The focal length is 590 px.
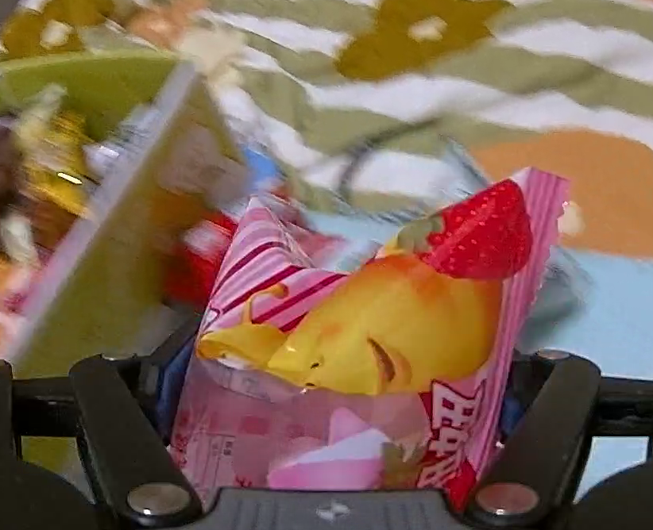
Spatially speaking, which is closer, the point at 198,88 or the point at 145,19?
the point at 198,88

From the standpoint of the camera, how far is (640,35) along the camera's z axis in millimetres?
651

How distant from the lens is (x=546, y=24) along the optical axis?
2.283 ft

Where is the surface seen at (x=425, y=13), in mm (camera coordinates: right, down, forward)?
(149, -373, 820)

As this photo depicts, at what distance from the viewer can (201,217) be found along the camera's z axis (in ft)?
1.316

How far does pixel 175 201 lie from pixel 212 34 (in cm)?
68.7

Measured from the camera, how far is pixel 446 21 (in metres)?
0.788

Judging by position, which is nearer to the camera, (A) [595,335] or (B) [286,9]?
(A) [595,335]

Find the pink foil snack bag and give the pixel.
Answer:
[369,326]

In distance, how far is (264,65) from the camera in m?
0.852

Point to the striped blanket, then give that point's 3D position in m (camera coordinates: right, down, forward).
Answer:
[600,32], at (0.356, -0.292, 0.664)

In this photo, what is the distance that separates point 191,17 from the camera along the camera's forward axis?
40.65 inches

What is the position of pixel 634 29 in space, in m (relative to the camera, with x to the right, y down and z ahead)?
(0.407, -0.298, 0.657)

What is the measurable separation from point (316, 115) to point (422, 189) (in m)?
0.203

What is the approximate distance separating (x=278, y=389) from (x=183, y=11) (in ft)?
3.712

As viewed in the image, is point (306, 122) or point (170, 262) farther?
point (306, 122)

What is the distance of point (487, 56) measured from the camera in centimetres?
69.7

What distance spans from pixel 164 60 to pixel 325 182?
0.340 m

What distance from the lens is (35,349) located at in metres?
0.286

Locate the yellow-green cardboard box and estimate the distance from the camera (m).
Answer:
(131,239), 0.339 m
